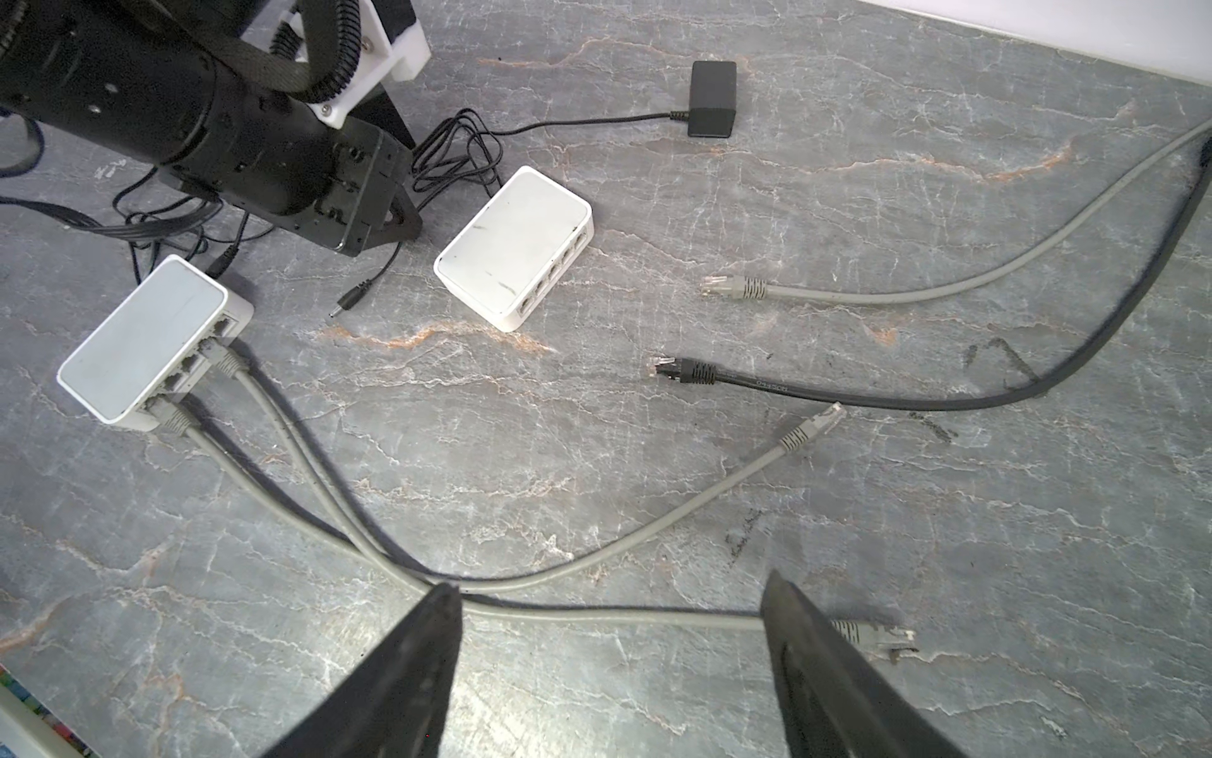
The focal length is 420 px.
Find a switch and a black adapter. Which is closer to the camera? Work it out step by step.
Switch: pixel (519, 247), depth ≈ 29.5 cm
Black adapter: pixel (711, 96), depth ≈ 32.6 cm
Depths: 29.5 < 32.6
Closer to the camera: switch
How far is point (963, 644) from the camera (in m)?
0.22
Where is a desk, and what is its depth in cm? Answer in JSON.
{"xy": [853, 525], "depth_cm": 24.5}
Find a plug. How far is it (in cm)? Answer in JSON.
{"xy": [345, 304], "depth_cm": 31.0}
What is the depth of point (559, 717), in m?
0.22
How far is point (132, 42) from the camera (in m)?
0.15
